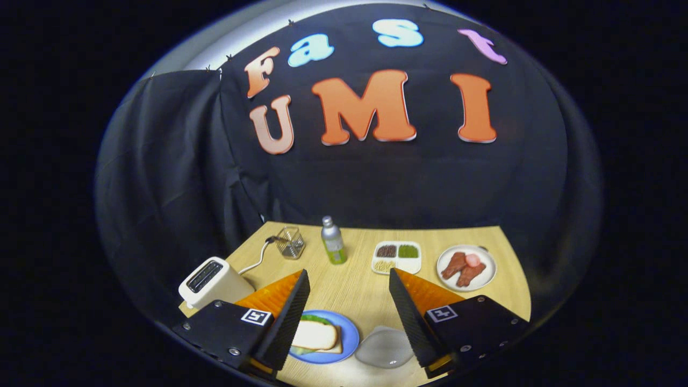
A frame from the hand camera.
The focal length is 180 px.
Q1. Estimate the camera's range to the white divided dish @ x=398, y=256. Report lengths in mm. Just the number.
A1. 516

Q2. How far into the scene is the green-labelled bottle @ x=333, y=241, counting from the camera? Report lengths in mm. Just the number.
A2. 505

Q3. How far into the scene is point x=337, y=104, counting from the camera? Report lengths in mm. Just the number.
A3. 579

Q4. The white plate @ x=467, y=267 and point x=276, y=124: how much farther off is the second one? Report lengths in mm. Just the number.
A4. 345

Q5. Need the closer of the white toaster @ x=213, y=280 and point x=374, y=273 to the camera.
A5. white toaster @ x=213, y=280

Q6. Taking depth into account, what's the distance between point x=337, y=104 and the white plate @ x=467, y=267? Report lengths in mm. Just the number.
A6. 768

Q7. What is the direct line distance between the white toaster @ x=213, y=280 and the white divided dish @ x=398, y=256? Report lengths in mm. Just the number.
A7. 546

